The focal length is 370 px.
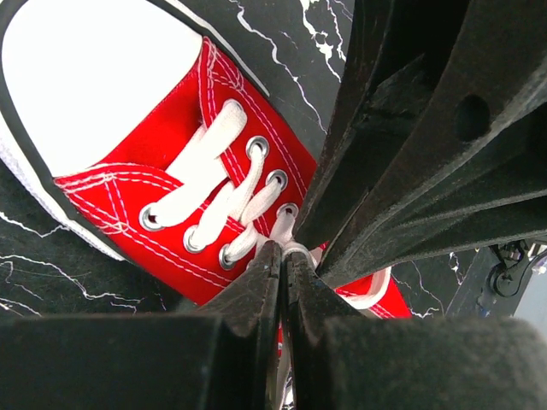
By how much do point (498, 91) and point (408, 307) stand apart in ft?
0.820

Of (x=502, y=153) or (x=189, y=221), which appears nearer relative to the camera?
(x=502, y=153)

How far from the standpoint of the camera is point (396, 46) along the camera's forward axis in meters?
0.093

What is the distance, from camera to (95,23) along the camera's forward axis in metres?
0.104

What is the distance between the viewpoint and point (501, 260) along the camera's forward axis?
36.6 centimetres

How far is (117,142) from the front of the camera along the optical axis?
0.363ft

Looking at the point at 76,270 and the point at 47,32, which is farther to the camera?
the point at 76,270

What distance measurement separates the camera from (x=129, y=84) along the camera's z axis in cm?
11.1

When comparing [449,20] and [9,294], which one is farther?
[9,294]

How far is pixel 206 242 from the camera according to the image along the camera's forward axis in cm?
12.9

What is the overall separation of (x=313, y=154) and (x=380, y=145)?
95 mm

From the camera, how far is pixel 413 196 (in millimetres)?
90

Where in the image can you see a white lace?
(284, 225)

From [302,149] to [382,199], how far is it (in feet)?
0.213

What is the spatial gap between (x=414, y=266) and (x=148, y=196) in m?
0.226

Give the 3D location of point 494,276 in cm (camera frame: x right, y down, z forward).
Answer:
(22.6, 7.3, 36.5)

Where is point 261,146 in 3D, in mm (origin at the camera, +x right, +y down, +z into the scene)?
(-4, -22, 139)

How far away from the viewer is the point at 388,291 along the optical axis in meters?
0.181
